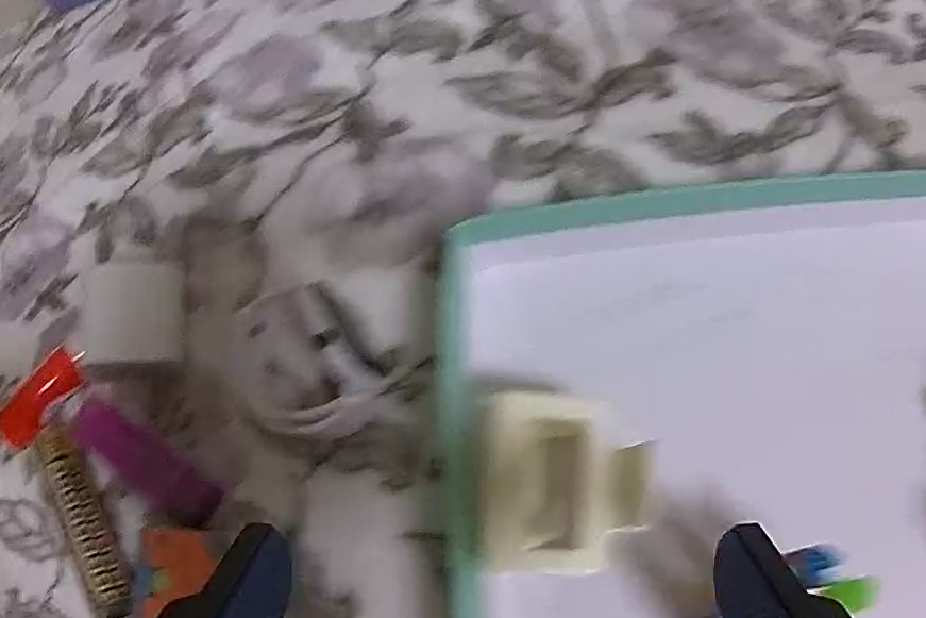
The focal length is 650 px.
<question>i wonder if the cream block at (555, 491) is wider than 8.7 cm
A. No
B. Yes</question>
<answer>A. No</answer>
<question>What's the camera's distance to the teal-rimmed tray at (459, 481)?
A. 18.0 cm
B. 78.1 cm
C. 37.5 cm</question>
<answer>A. 18.0 cm</answer>
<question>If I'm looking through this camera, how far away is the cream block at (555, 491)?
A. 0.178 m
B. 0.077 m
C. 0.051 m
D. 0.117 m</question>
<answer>A. 0.178 m</answer>
